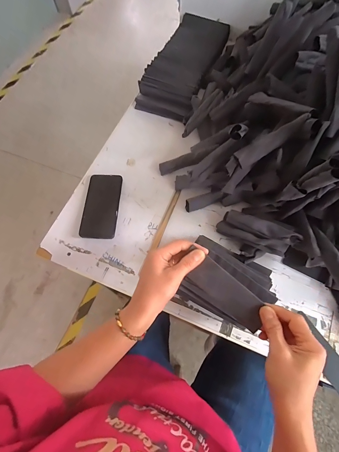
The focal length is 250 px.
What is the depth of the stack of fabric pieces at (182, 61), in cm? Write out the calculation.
Edge pixels: (205, 18), (154, 114)
True size ≈ 32.4 cm
Size in pixels = √((205 - 154)² + (114 - 18)²) = 109 px
Distance = focal length × true size / size in pixels = 250 × 32.4 / 109 = 74.3 cm
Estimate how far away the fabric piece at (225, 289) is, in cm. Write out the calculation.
Edge pixels: (194, 269), (261, 325)
True size ≈ 13.5 cm
Size in pixels = √((261 - 194)² + (325 - 269)²) = 87 px
Distance = focal length × true size / size in pixels = 250 × 13.5 / 87 = 38.8 cm
